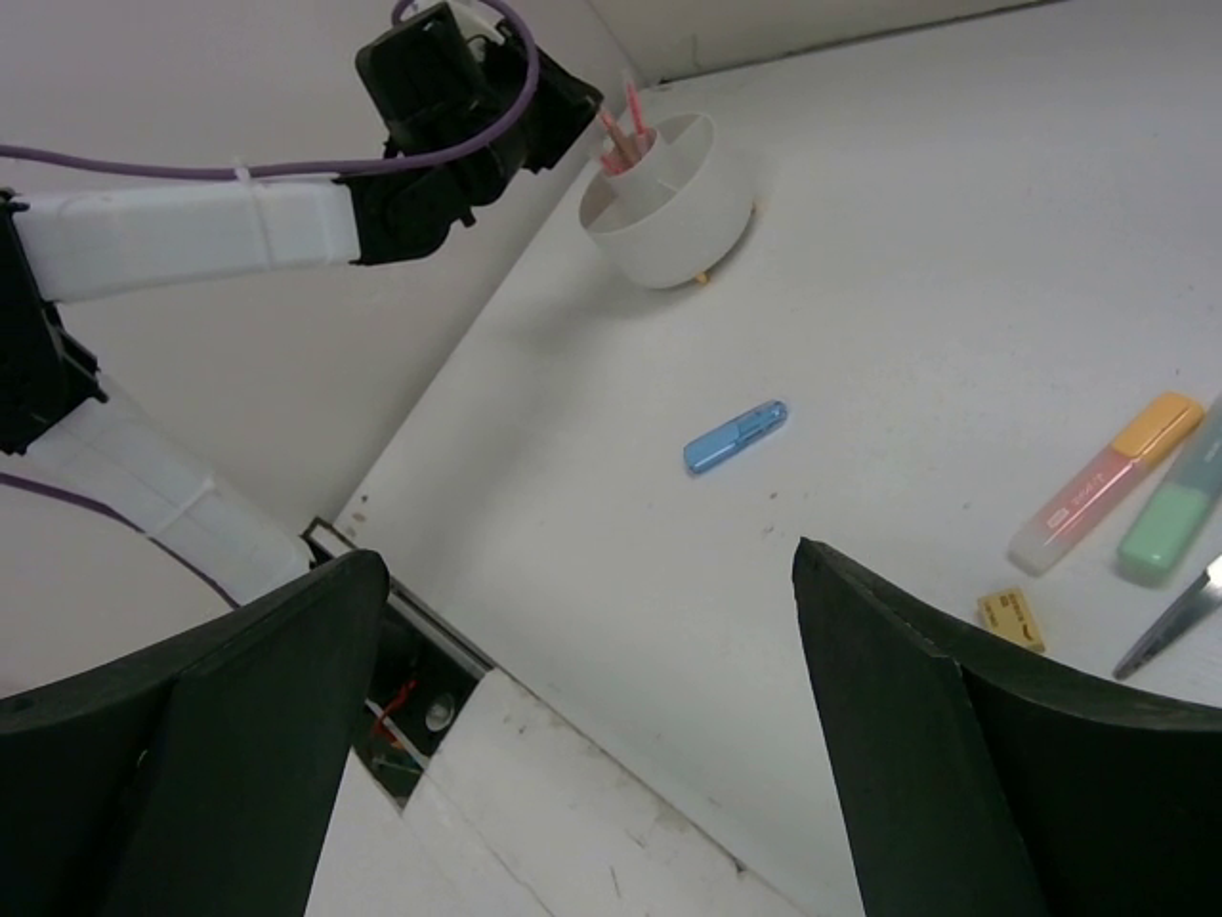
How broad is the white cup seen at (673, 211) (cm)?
I'd put it at 14.0 cm.
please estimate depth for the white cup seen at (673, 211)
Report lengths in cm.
I'd say 63.1 cm.
